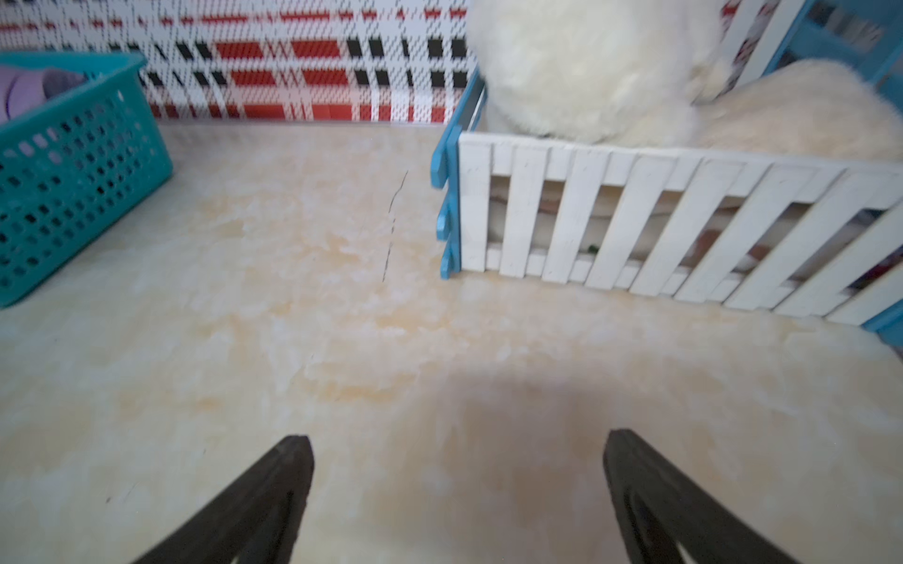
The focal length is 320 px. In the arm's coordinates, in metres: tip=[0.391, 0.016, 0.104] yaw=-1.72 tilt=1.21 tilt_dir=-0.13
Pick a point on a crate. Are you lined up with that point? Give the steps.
Crate: at (86, 161)
Going straight down, the gripper lands at: (463, 514)
Error right in the picture ≈ -0.343 m
Error up in the picture ≈ 0.244 m
Picture right, in the arm's axes = (cos(yaw), sin(yaw)) = (cos(-1.72), sin(-1.72)) = (-0.149, -0.989)
Picture up, in the arm's axes = (-sin(yaw), cos(yaw)) = (0.989, -0.149)
Move = error right × picture right + error up × picture up = -0.343 × (-0.149, -0.989) + 0.244 × (0.989, -0.149) = (0.292, 0.303) m
Target = tip + move = (0.391, 0.016) + (0.292, 0.303) = (0.683, 0.319) m
Distance to move = √(0.292² + 0.303²) = 0.421 m
Lined up (within 0.02 m)? 0.421 ≥ 0.02, so no
